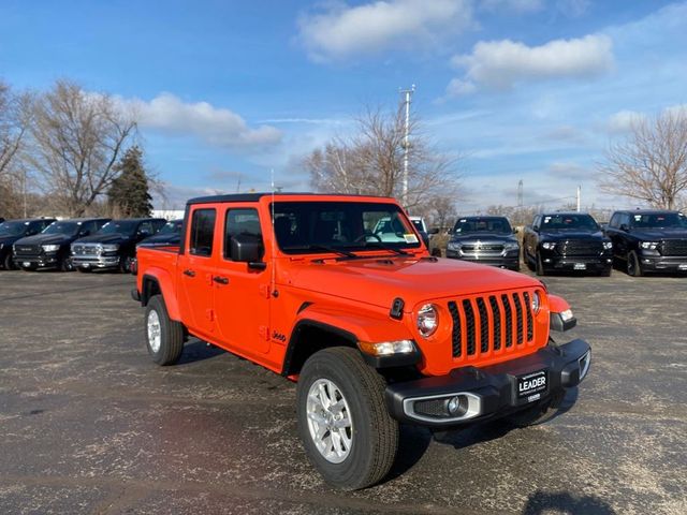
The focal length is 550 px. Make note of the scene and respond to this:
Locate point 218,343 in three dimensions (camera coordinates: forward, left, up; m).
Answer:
(5.16, 1.16, -0.80)

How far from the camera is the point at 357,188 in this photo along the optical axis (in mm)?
26141

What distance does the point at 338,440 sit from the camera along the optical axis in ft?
11.7

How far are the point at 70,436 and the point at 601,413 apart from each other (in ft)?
14.4

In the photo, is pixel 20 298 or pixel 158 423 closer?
pixel 158 423

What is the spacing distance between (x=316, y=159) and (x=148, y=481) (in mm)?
37502

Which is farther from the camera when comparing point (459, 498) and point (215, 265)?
point (215, 265)

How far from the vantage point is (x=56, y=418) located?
4734 mm

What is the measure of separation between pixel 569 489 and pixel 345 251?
7.72 feet

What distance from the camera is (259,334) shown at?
4.42 m

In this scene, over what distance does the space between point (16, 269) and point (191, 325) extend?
53.4 ft

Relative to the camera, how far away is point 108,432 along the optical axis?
14.5 feet

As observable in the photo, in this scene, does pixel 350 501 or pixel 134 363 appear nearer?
pixel 350 501

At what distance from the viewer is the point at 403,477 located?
363 centimetres

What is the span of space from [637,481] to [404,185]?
20.6 metres

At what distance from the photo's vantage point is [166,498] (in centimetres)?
339

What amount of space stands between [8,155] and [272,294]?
4553 cm

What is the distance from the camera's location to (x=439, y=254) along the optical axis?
580 cm

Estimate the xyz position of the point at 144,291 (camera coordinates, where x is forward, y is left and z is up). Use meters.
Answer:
(6.69, 2.41, -0.41)

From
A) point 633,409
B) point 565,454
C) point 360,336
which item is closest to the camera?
point 360,336

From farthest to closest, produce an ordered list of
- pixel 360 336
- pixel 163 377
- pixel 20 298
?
pixel 20 298, pixel 163 377, pixel 360 336

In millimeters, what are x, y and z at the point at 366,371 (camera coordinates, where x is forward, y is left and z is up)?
(3283, -137, -678)

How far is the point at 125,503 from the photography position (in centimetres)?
334
